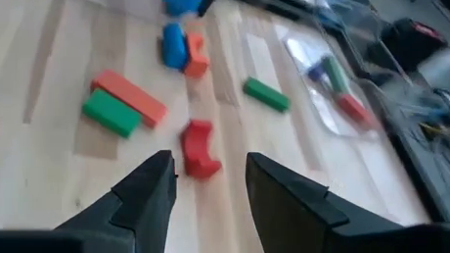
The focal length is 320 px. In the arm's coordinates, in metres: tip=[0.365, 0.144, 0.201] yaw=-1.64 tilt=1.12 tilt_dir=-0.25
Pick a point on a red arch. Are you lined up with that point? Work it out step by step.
Red arch: pixel (199, 147)
Going straight down, the gripper lands: below the image
Offset right in the image ≈ 0.084 m
Offset up in the image ≈ 0.151 m
Image right, in the arm's axes = (cos(yaw), sin(yaw)) = (cos(-1.64), sin(-1.64)) = (-0.069, -0.998)
Image up, in the arm's axes = (-sin(yaw), cos(yaw)) = (0.998, -0.069)
Move = offset right · image right + offset up · image up = 0.084 · (-0.069, -0.998) + 0.151 · (0.998, -0.069) = (0.145, -0.094) m
New position = tip + move = (0.365, 0.144) + (0.145, -0.094) = (0.510, 0.050) m
Distance to move = √(0.145² + (-0.094)²) = 0.173 m
Lined up (within 0.02 m)? 0.173 ≥ 0.02, so no
